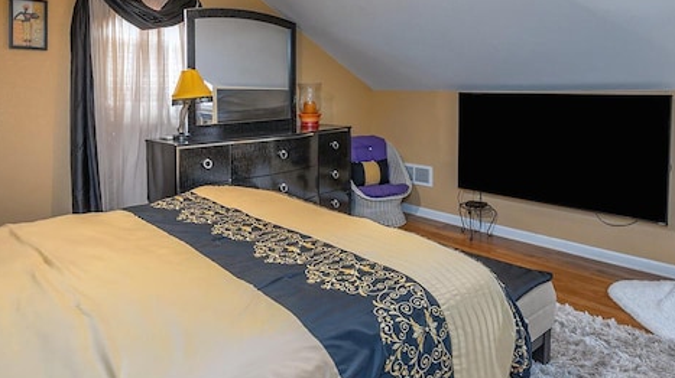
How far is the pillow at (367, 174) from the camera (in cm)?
477.3
